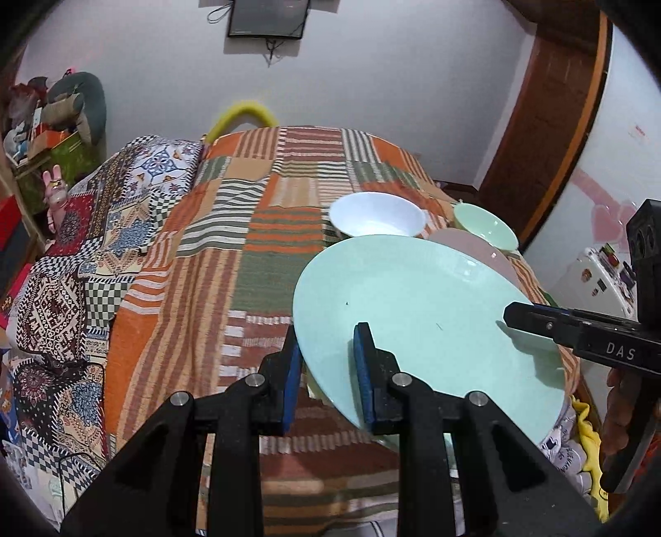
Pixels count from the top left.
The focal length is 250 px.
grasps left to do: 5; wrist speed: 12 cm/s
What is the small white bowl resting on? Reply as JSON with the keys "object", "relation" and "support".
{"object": "white bowl", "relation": "on", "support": "striped patchwork bedspread"}

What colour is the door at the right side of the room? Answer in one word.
Brown

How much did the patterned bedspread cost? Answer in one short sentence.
The photo can't tell me what the bedspread cost.

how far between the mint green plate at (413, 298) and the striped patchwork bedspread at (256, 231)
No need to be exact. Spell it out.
twenty-nine centimetres

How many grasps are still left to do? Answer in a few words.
5 grasps left

